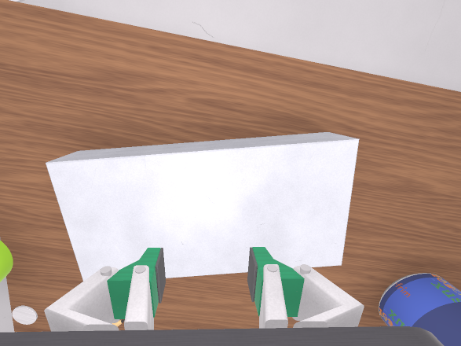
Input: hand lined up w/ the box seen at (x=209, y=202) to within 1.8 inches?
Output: yes
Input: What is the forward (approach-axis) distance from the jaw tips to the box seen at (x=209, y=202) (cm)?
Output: 2.8 centimeters along the approach axis.
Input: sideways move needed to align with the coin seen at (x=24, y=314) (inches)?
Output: My estimate is 6.8 inches to the left.
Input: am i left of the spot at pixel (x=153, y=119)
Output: no
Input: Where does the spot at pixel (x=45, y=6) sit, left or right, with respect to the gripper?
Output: That's left.
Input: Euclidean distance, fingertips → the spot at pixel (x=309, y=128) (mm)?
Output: Distance is 120 millimeters.
